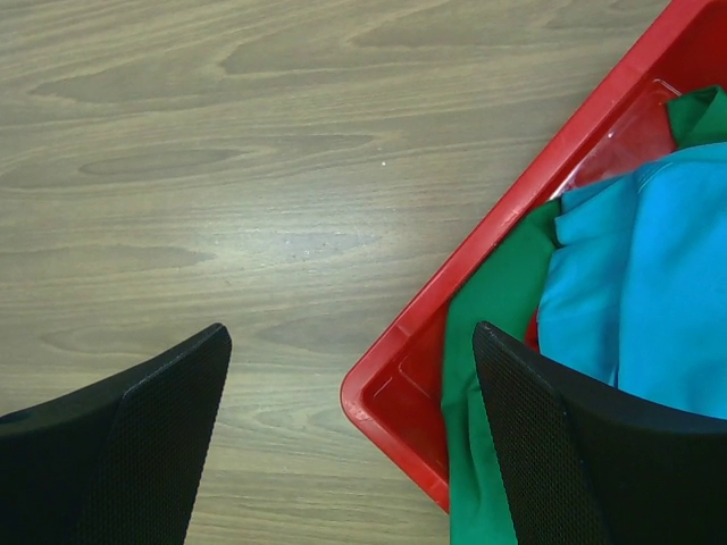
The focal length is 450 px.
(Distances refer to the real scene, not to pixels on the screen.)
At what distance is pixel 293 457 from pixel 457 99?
0.291 meters

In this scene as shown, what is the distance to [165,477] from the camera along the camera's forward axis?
0.102 metres

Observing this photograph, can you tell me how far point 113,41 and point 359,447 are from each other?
0.390 metres

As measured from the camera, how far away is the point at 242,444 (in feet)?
1.165

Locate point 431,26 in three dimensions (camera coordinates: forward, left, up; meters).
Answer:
(0.310, -0.045, 0.174)

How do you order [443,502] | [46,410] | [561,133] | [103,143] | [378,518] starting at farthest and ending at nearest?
[103,143]
[378,518]
[443,502]
[561,133]
[46,410]

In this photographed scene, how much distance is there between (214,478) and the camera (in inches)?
14.27

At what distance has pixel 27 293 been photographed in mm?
402

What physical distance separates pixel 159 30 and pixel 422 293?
315 mm

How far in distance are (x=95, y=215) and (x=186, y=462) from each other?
341 millimetres

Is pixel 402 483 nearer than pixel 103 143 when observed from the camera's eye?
Yes

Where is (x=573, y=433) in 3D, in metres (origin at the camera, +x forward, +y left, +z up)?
(0.078, -0.036, -0.028)

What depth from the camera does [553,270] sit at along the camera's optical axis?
0.886ft

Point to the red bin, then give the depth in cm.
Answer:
(392, 397), 28.3 cm

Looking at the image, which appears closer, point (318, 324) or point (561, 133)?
point (561, 133)

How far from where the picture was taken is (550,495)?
89 mm

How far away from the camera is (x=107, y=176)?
0.377 m

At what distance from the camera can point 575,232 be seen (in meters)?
0.263
